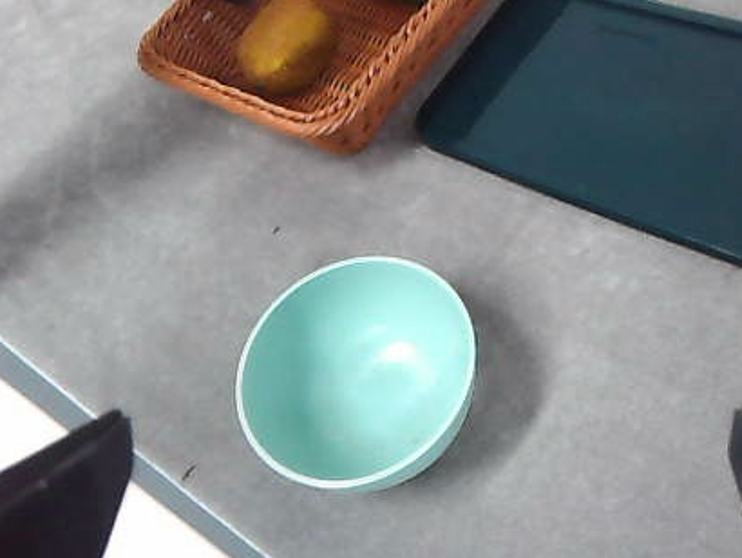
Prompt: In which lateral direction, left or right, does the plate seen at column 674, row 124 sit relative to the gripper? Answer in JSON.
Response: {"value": "right"}

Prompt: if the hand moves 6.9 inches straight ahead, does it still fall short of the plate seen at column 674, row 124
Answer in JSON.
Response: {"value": true}

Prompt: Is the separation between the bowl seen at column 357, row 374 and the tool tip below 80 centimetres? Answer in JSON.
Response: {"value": true}

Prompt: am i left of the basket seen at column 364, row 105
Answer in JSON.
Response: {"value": false}

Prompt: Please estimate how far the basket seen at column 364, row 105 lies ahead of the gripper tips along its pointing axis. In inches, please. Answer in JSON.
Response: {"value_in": 14.9}

